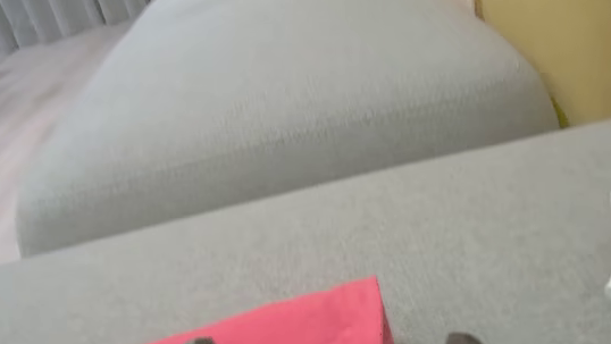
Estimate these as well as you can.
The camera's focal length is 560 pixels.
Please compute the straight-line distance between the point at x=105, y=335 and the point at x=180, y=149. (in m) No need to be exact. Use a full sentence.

The point at x=180, y=149 lies at a distance from the point at x=105, y=335 of about 0.33 m.

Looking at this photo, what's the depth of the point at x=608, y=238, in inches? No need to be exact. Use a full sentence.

The z-distance from the camera to the point at x=608, y=238 is 9 in.

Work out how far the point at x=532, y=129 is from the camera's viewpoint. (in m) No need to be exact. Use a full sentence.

The point at x=532, y=129 sits 0.55 m from the camera.

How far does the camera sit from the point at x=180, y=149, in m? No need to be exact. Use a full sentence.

Along the camera's viewing axis, the point at x=180, y=149 is 0.55 m out.

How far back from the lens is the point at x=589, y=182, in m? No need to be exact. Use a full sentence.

In camera coordinates, the point at x=589, y=182 has a depth of 0.28 m.

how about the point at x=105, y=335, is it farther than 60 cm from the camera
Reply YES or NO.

NO

